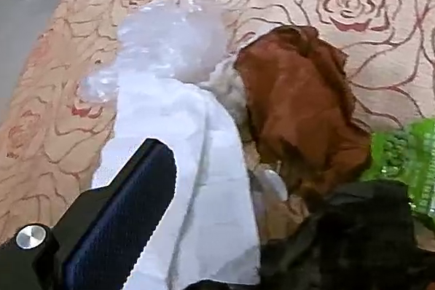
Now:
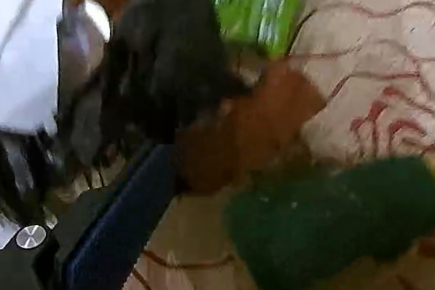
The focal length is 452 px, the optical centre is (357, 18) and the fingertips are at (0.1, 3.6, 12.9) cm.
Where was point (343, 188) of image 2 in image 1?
out of view
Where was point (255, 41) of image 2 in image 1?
[424, 216]
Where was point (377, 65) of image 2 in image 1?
out of view
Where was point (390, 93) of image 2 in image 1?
out of view
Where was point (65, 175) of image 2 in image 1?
out of view
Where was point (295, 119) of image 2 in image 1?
out of view
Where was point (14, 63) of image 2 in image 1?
[213, 221]
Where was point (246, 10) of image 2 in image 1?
[418, 187]
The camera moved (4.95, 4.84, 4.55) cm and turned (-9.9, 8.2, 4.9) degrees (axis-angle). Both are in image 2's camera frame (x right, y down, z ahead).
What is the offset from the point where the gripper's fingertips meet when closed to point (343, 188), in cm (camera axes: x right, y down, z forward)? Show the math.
In image 1: out of view, so can't triangulate
Estimated depth ≈ 11.3 cm
Right of the camera ≈ -0.4 cm
Down from the camera ≈ 4.5 cm
Offset = (right, down, depth) - fingertips = (-0.4, 4.5, 11.3) - (0.1, 3.6, 12.9) = (-0.5, 0.9, -1.6) cm
Between the fingers? yes
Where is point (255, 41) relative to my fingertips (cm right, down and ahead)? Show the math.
In image 1: (424, 216)
Lens distortion: too large to triangulate
Estimated depth ≈ 17.7 cm
Right of the camera = (x - centre x) × depth / focal length = (255 - 357) × 17.7 / 452 = -4.0 cm
Down from the camera = (y - centre y) × depth / focal length = (41 - 18) × 17.7 / 452 = 0.9 cm
Offset = (right, down, depth) - fingertips = (-4.0, 0.9, 17.7) - (0.1, 3.6, 12.9) = (-4.1, -2.7, 4.8) cm
Between the fingers? no
